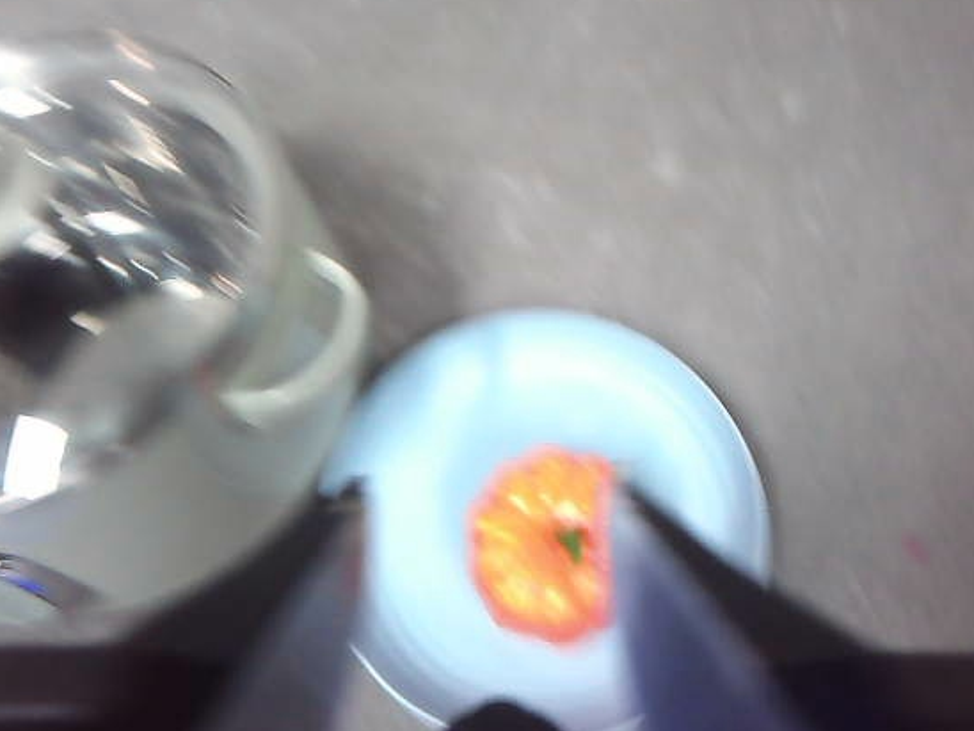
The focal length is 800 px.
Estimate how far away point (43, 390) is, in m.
0.421
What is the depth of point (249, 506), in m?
0.344
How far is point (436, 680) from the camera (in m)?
0.348
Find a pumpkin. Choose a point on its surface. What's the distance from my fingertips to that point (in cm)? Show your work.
Where the fingertips would meet: pixel (488, 495), depth ≈ 13.4 cm
Pumpkin: pixel (544, 538), depth ≈ 32.1 cm
Forward = object depth − fingertip depth = 32.1 − 13.4 = 18.7 cm
Right of the fingertips ≈ 2.2 cm
Down from the fingertips ≈ 5.3 cm
Distance = √(forward² + right² + down²) = √(18.7² + 2.2² + 5.3²) = 19.6 cm
